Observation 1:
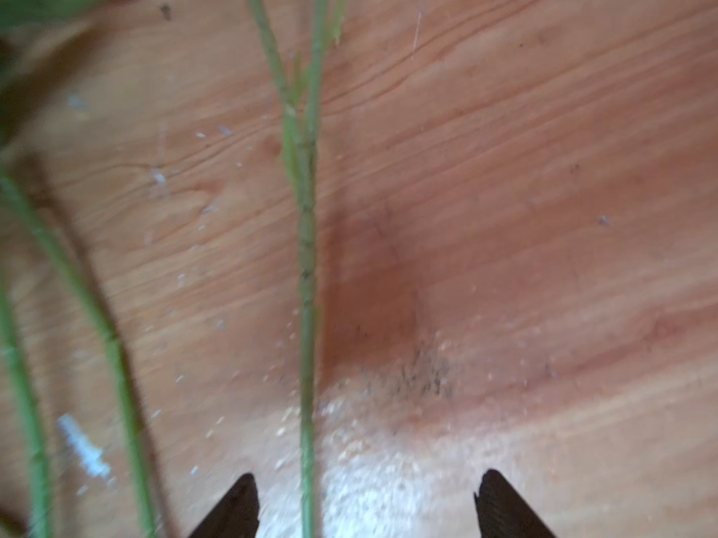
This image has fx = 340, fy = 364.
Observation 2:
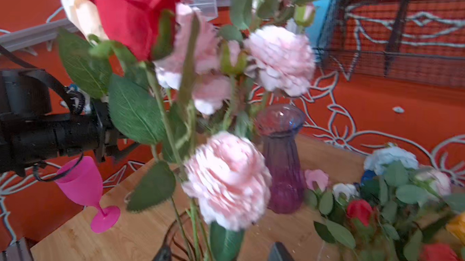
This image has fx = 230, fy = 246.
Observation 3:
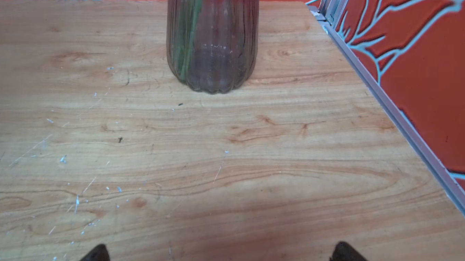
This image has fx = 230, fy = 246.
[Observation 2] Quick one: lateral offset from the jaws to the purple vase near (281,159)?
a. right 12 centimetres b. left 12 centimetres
a

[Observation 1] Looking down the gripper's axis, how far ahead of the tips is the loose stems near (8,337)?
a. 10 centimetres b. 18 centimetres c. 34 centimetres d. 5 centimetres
d

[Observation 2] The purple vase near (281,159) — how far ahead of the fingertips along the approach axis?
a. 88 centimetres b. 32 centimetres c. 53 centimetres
b

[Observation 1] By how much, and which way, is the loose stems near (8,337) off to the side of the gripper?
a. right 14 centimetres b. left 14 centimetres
b

